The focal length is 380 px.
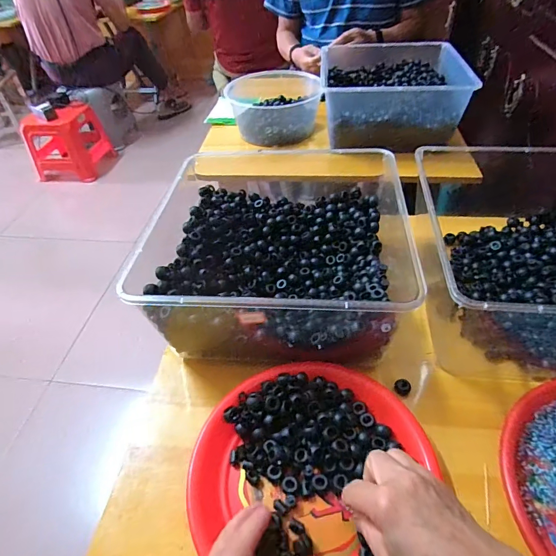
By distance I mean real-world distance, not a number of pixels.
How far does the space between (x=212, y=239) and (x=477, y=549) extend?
1.399 feet

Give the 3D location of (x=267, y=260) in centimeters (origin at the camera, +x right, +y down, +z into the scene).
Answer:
(-1.6, -2.6, 54.8)

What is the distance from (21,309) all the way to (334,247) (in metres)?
1.59

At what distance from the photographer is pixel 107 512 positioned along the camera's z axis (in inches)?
14.35

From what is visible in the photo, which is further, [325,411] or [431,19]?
[431,19]

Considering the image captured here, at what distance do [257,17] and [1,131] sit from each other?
1.73m

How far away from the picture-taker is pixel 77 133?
5.911ft

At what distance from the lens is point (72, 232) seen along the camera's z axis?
180.8 cm

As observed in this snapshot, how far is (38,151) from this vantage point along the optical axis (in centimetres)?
185.4

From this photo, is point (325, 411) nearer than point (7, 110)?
Yes

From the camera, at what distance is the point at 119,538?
13.77 inches

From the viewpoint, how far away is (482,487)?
36.3 centimetres

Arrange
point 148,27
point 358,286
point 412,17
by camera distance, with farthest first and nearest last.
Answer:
point 148,27 > point 412,17 > point 358,286

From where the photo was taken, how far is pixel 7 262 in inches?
63.62

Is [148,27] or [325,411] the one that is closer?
[325,411]

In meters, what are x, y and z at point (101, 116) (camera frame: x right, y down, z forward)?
(-0.922, -0.843, 1.980)

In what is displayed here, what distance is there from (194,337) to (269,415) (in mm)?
123

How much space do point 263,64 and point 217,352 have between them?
1.74m

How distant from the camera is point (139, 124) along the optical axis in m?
2.30

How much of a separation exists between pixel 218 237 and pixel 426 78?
2.120ft

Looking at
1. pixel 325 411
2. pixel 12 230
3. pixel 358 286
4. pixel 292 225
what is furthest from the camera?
pixel 12 230

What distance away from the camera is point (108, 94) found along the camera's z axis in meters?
2.03

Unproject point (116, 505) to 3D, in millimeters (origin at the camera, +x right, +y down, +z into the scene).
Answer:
(-157, 221, 368)
